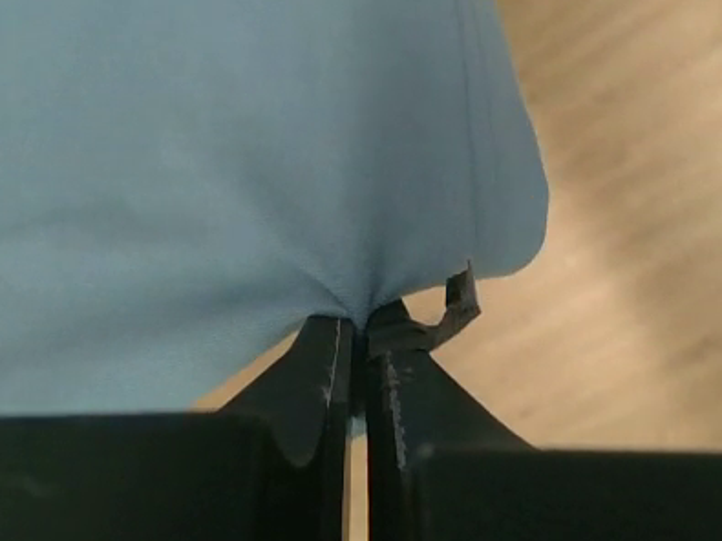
What's the extra depth of the point at (594, 83) beyond the point at (191, 0)?
80 mm.
What is the depth value of the point at (721, 136)?
350 mm.
Please report the distance between the lens and the point at (686, 75).
348 mm.
Give the 3D distance separating the point at (594, 83) and the point at (350, 322).
288 mm.
